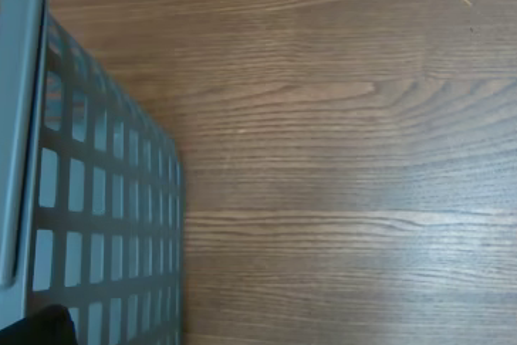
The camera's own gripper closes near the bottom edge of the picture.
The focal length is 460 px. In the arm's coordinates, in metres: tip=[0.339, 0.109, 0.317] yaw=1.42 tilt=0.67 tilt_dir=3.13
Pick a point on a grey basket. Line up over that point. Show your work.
Grey basket: at (22, 200)
Going straight down, the gripper lands at: (351, 280)
Offset right in the image ≈ -0.108 m
Offset up in the image ≈ 0.034 m
Image right, in the arm's axes = (cos(yaw), sin(yaw)) = (cos(1.42), sin(1.42)) = (0.150, 0.989)
Image up, in the arm's axes = (-sin(yaw), cos(yaw)) = (-0.989, 0.150)
Move = offset right * image right + offset up * image up = -0.108 * (0.150, 0.989) + 0.034 * (-0.989, 0.150) = (-0.050, -0.102) m
Goal = tip + move = (0.339, 0.109) + (-0.050, -0.102) = (0.289, 0.007) m
Distance to move = sqrt((-0.050)^2 + (-0.102)^2) = 0.114 m
Lined up before the move (within 0.02 m)? 0.114 >= 0.02, so no
